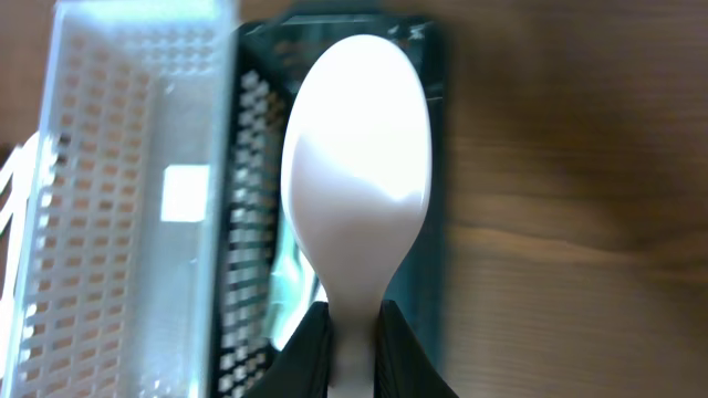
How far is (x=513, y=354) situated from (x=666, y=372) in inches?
3.84

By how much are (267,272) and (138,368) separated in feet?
0.457

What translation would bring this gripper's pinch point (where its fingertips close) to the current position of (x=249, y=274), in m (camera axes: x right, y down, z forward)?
(-0.069, 0.018, 0.150)

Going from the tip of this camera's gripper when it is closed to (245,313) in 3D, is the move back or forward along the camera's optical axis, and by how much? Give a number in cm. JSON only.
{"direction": "forward", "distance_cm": 14.4}

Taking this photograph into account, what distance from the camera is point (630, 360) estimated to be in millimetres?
243

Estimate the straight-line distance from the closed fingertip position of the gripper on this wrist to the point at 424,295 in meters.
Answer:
0.184

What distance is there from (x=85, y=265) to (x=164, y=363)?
99 millimetres

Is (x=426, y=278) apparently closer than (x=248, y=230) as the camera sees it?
No

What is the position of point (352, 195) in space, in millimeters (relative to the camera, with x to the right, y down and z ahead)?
(0, -1, 90)

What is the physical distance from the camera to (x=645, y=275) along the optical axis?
24.8 cm

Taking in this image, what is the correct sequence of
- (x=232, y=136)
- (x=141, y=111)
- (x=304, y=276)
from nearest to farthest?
(x=232, y=136), (x=304, y=276), (x=141, y=111)

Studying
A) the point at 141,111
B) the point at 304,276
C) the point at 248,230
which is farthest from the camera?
the point at 141,111

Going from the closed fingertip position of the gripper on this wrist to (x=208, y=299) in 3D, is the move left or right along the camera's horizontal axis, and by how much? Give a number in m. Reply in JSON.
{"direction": "left", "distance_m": 0.079}

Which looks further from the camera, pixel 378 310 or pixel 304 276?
pixel 304 276

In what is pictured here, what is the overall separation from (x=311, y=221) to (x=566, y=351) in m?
0.248

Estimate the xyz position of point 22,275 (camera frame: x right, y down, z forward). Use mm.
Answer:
(-201, 48, 217)

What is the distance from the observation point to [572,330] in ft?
0.821

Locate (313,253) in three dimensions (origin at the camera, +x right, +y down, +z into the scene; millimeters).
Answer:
(-9, 14, 91)

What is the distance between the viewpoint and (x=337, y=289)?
0.296 ft

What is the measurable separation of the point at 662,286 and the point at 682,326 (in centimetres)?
2.8

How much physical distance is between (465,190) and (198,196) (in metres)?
0.213

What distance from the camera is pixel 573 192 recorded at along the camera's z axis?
0.852ft

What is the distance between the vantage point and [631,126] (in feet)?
0.851

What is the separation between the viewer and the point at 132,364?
291mm

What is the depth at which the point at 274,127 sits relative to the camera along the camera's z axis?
10.62 inches

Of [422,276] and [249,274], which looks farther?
[422,276]

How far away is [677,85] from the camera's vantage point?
0.258m
